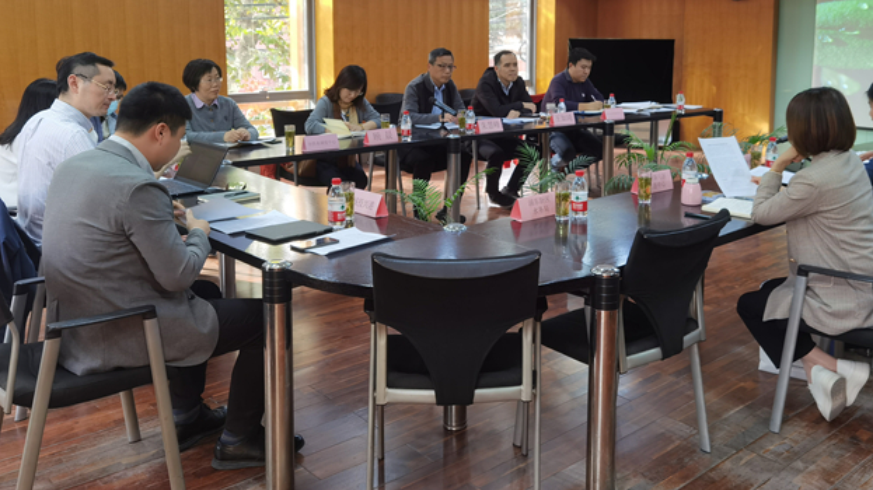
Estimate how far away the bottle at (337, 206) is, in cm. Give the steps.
Opposite edges: (337, 177), (336, 228)
Actual span ≈ 18.6 cm
Span in the image = √((337 − 336)² + (228 − 177)²) = 51 px
Focal length ≈ 810 px
Depth = focal length × actual span ÷ span in the image = 810 × 18.6 ÷ 51 = 295.4 cm
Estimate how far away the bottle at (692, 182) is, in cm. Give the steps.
Opposite edges: (691, 152), (691, 206)
Actual span ≈ 23.5 cm
Span in the image = 206 − 152 = 54 px
Depth = focal length × actual span ÷ span in the image = 810 × 23.5 ÷ 54 = 352.5 cm
